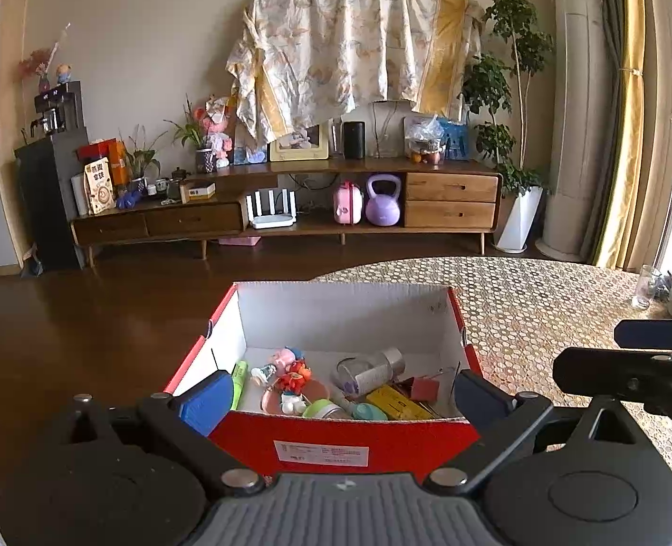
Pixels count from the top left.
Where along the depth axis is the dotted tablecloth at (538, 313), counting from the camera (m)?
0.55

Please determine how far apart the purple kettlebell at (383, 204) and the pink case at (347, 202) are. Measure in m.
0.18

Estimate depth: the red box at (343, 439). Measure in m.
0.26

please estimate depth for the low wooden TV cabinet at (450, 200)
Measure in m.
1.74

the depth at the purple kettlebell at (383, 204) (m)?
1.78

